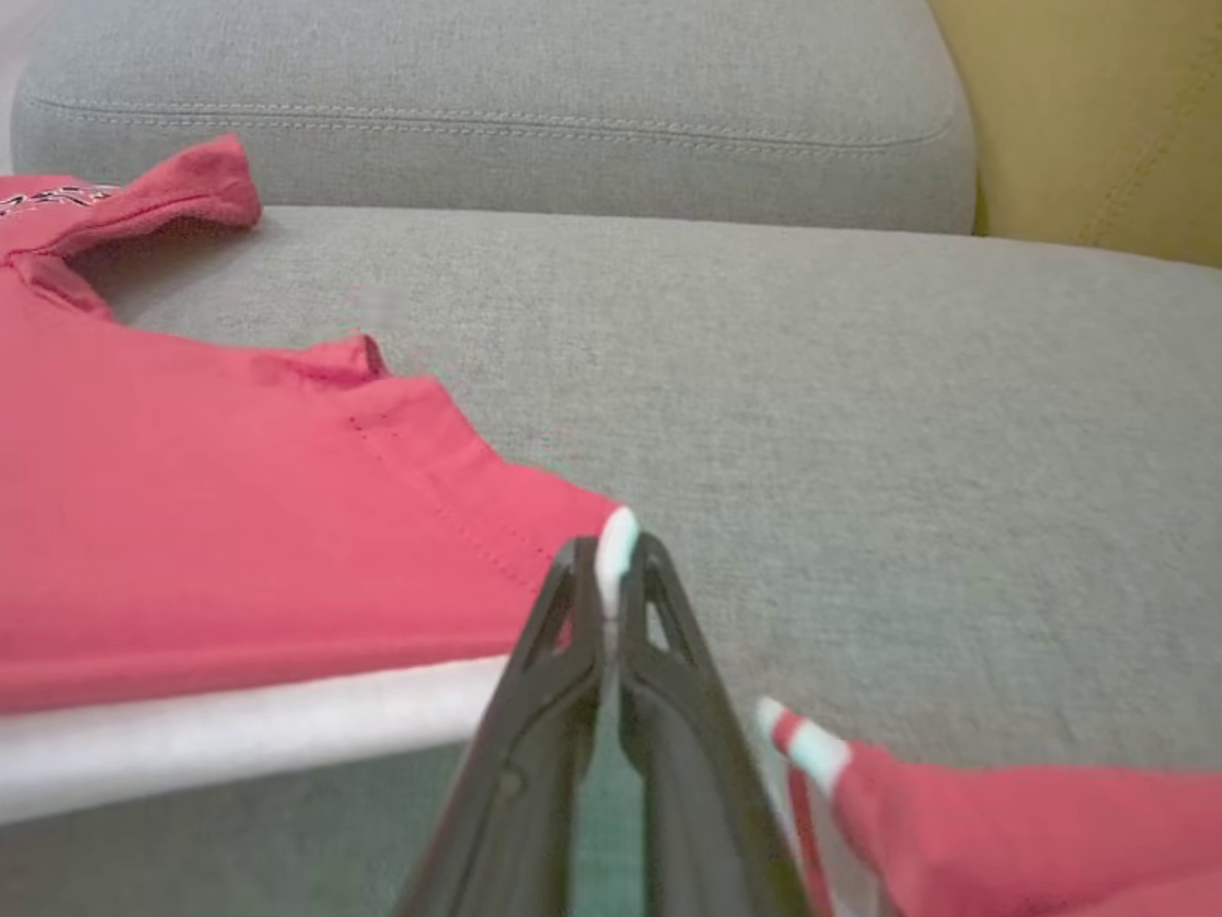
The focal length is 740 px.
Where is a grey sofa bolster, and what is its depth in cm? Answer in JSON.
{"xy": [497, 48], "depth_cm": 37.5}
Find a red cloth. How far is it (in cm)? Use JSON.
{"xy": [14, 499], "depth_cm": 15.3}
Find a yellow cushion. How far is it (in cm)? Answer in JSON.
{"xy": [1215, 81], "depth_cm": 31.2}
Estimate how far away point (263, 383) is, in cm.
19.1
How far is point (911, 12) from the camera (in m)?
0.437
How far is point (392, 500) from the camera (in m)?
0.161
